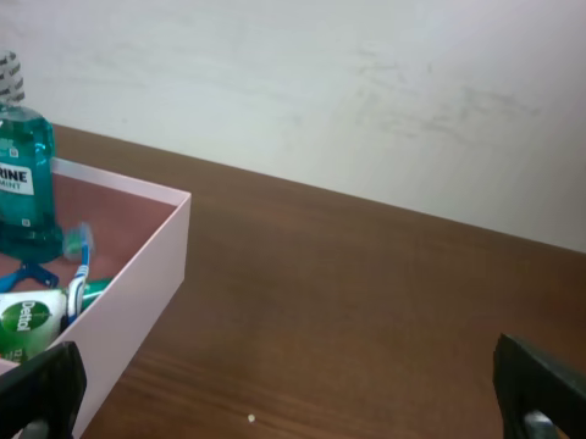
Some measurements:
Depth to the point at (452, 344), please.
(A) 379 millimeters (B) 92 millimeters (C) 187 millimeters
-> A
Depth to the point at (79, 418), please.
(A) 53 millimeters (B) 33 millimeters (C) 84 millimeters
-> C
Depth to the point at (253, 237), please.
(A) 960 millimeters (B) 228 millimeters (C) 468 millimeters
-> C
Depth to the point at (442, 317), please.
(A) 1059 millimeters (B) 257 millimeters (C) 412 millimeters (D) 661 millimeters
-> C
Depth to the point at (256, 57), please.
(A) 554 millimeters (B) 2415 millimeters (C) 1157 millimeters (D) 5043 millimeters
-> A
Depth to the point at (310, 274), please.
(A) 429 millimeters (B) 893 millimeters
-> A
